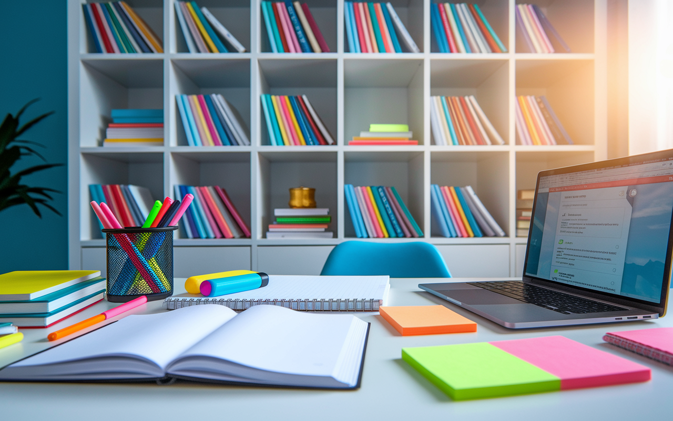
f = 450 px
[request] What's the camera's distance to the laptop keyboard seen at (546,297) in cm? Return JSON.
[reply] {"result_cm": 59.4}
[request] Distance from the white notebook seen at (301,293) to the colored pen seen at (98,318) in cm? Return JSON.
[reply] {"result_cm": 23.8}
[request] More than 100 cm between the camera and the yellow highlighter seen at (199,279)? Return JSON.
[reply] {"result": false}
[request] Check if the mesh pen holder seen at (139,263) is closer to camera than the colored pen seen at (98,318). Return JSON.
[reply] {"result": false}
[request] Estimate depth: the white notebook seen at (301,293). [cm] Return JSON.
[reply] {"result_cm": 59.1}
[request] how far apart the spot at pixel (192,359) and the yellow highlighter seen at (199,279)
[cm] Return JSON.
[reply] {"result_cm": 28.1}
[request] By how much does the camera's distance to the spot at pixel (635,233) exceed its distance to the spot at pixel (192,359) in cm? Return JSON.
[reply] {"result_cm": 19.4}
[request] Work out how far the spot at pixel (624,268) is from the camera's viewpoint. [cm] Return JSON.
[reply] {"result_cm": 54.5}
